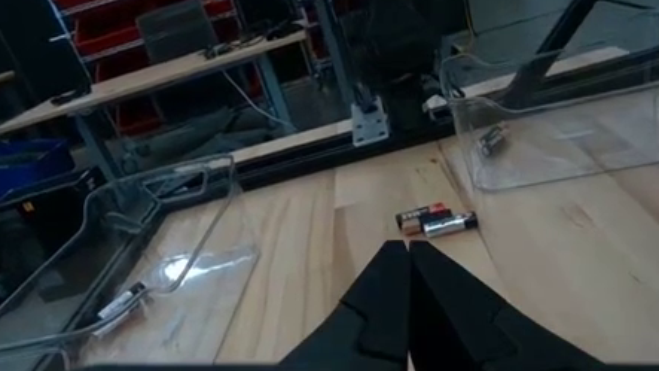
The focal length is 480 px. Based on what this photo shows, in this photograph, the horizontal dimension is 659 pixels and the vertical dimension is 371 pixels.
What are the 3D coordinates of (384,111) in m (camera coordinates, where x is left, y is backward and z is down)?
(-0.081, -0.703, -0.109)

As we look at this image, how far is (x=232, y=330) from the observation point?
419mm

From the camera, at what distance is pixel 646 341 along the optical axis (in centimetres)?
28.2

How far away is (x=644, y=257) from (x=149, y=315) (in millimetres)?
435

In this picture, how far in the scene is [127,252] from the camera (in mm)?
583

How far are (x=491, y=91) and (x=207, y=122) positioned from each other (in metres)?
3.026

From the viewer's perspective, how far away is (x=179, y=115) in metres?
3.407

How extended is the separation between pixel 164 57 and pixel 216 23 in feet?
1.431

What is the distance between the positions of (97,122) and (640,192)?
336.9 cm

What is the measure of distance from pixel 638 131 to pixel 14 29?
13.765ft

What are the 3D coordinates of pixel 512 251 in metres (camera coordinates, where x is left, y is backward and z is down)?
(-0.153, -0.395, 0.055)

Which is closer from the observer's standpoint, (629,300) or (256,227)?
(629,300)

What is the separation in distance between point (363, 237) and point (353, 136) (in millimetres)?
242

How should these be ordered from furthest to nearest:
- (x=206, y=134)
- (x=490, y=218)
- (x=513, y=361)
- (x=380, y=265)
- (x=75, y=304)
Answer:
1. (x=206, y=134)
2. (x=75, y=304)
3. (x=490, y=218)
4. (x=380, y=265)
5. (x=513, y=361)

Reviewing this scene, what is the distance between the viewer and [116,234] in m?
0.605

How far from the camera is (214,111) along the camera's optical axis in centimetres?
336.6

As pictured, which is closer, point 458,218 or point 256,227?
point 458,218

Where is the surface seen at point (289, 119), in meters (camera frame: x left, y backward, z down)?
(0.252, -3.083, -0.416)

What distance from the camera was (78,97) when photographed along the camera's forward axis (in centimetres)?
300.0

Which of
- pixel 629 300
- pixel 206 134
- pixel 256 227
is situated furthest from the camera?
pixel 206 134

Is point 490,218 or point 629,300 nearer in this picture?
point 629,300

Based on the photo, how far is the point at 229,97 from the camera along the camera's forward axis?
3316 mm

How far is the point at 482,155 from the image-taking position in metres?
0.559
